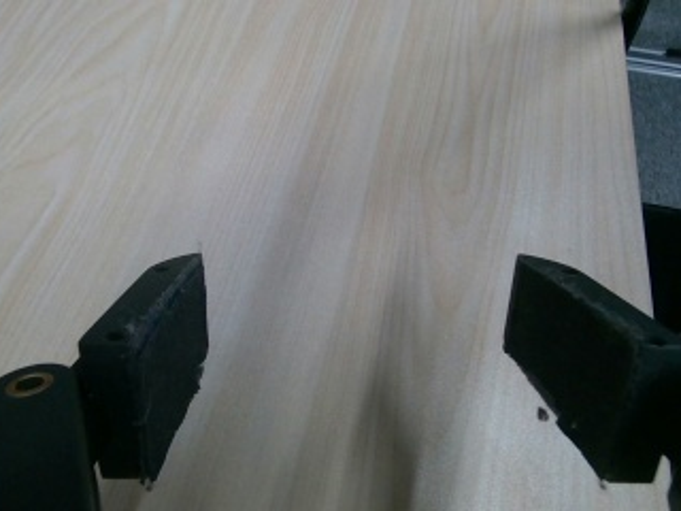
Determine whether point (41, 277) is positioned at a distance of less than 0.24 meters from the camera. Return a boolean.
true
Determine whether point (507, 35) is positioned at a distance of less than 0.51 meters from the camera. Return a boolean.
true
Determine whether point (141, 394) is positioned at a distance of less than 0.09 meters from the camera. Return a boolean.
true
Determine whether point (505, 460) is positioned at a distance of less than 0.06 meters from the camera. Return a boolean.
false
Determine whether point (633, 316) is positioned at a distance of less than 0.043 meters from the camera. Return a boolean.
false
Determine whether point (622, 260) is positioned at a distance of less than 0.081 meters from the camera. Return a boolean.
false
